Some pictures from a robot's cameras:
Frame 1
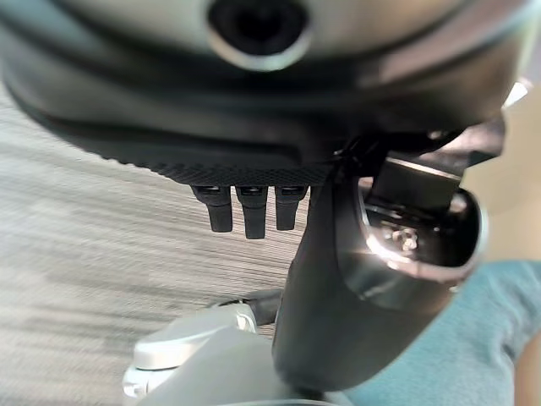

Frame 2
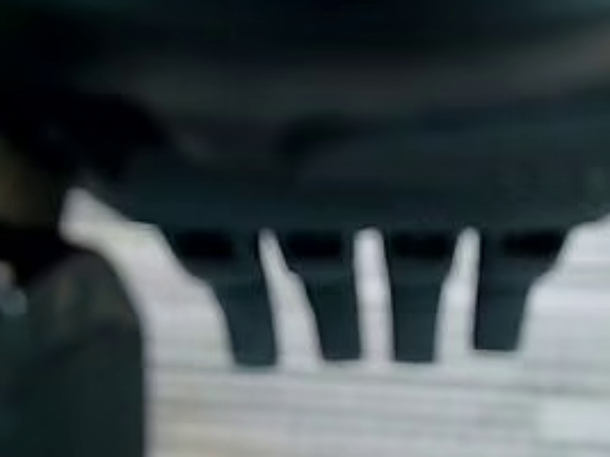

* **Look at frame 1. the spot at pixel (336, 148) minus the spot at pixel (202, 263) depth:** -51.0 centimetres
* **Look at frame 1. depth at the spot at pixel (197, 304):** 55.9 centimetres
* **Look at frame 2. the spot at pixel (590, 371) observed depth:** 56.0 centimetres
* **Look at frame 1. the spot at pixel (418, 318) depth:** 6.8 centimetres
